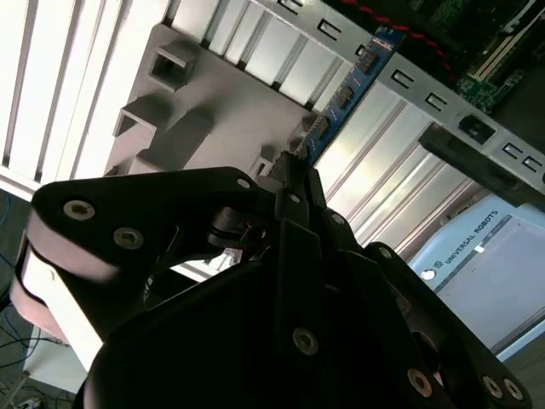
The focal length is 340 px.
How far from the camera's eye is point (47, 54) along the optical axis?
33.9cm

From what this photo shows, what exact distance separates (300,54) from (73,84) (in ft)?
0.785

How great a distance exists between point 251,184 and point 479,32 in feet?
0.787

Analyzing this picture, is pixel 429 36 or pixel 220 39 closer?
pixel 429 36

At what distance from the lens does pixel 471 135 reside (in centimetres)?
18.2

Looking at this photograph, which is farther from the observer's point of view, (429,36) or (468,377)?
(429,36)

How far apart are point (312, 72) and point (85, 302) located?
30.9 cm

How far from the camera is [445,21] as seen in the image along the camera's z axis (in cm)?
29.0

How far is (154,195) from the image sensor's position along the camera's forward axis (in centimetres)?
9.1

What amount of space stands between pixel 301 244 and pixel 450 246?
340 mm

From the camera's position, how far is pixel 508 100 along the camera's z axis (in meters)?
0.314

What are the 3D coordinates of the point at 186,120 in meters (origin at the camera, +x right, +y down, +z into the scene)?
(-0.085, -0.081, 0.334)

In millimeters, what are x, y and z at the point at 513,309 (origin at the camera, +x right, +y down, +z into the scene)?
(319, 142, 439)

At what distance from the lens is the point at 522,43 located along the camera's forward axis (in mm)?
292

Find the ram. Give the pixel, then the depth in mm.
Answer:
(341,93), 152 mm

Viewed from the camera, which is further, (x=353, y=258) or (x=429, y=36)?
(x=429, y=36)

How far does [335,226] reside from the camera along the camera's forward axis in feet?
0.414

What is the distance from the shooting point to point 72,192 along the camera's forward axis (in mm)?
79
